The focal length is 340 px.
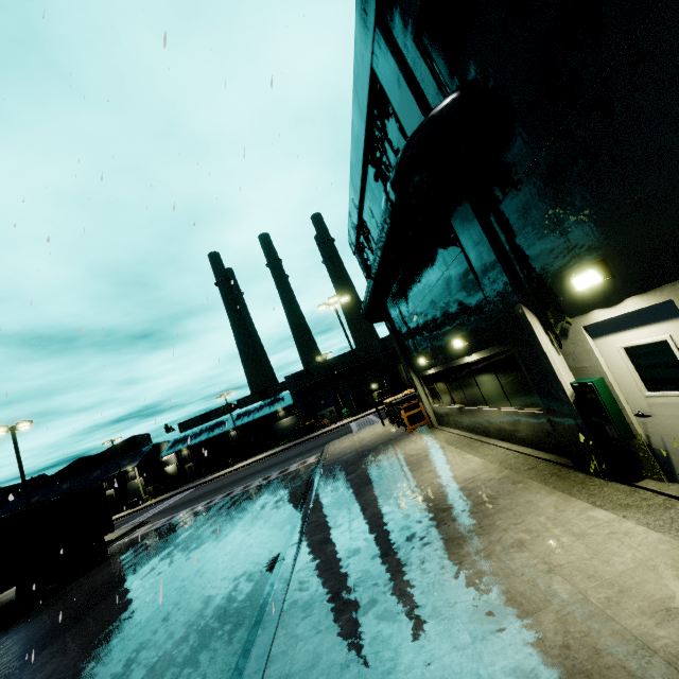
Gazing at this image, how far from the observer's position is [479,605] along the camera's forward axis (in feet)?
13.0

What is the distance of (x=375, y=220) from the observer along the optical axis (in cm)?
1361

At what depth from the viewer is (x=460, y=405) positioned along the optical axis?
12492mm

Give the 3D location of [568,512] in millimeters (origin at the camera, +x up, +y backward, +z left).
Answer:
(-2567, -5023, -3383)

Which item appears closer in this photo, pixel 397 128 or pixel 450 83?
pixel 450 83

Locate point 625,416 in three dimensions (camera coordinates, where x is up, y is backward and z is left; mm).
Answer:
(-1169, -5160, -4346)

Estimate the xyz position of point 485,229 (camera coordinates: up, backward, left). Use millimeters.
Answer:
(2087, -6453, -2773)

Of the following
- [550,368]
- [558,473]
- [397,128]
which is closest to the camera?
[550,368]

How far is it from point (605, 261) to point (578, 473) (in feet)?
13.6

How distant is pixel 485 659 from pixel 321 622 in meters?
2.48

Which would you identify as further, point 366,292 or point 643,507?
point 366,292

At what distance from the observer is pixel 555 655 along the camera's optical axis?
119 inches

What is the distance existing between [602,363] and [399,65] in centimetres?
699

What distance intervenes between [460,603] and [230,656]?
3.90 metres

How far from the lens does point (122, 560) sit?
1617 centimetres

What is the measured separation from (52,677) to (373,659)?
8.09 meters

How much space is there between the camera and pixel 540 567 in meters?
4.16

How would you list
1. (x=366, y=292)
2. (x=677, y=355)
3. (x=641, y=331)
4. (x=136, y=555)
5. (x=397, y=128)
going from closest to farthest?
(x=677, y=355), (x=641, y=331), (x=397, y=128), (x=366, y=292), (x=136, y=555)

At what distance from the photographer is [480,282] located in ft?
25.3

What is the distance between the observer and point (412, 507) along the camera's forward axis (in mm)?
7590

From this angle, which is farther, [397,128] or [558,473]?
[397,128]

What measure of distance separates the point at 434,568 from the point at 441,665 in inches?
67.0

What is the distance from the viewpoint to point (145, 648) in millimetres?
6746
